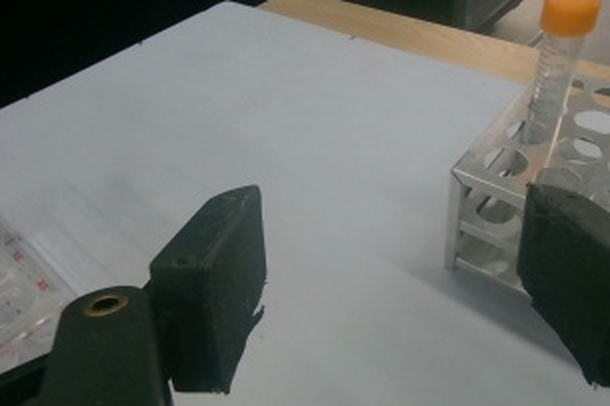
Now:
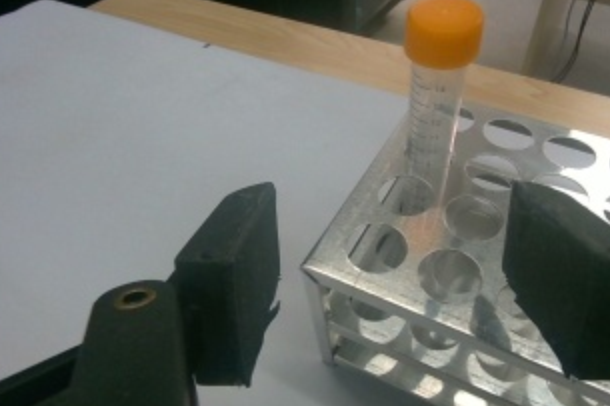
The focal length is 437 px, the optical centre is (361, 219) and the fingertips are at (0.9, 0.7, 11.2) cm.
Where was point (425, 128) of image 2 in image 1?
[548, 83]
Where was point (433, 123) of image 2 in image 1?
[554, 79]
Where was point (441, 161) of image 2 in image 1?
[555, 112]
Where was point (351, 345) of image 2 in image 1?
[472, 250]
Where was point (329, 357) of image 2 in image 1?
[451, 261]
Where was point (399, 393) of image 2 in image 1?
[507, 295]
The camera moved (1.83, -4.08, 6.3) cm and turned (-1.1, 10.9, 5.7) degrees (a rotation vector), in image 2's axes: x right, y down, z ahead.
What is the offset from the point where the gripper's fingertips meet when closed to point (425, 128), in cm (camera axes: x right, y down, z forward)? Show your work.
In image 1: (548, 83)
Lens distortion: small
Corrected for the turn = (548, 83) rotated by (1.1, -10.9, -5.7) degrees = (443, 69)
Shift in y = 69 - 128 = -59 px
Pixels from centre = 69 - 219 = -150 px
Depth = (focal length * move down - pixels from centre * move ahead) / shift = (437 * (-4.08) - (-150) * 6.3) / (-59) = (-1782.96 - (-945)) / (-59) = -837.96 / (-59) = 14.2 cm
Right of the camera = (x - centre x) * depth / focal length = (425 - 361) * 14.2 / 437 = 2.1 cm
Down from the camera = (y - centre y) * depth / focal length = (128 - 219) * 14.2 / 437 = -3.0 cm
From the fingertips = (right, down, depth) - fingertips = (2.1, -3.0, 14.2) - (0.9, 0.7, 11.2) = (1.2, -3.7, 3.0) cm
Between the fingers? no
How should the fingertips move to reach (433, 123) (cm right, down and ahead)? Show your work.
In image 1: (554, 79)
Lens distortion: small
Corrected for the turn = (554, 79) rotated by (1.1, -10.9, -5.7) degrees = (448, 65)
Shift in y = 65 - 123 = -58 px
Pixels from centre = 65 - 219 = -154 px
Depth = (focal length * move down - pixels from centre * move ahead) / shift = (437 * (-4.08) - (-154) * 6.3) / (-58) = (-1782.96 - (-970.2)) / (-58) = -812.76 / (-58) = 14.0 cm
Right of the camera = (x - centre x) * depth / focal length = (433 - 361) * 14.0 / 437 = 2.3 cm
Down from the camera = (y - centre y) * depth / focal length = (123 - 219) * 14.0 / 437 = -3.1 cm
From the fingertips = (right, down, depth) - fingertips = (2.3, -3.1, 14.0) - (0.9, 0.7, 11.2) = (1.4, -3.8, 2.8) cm
Between the fingers? no
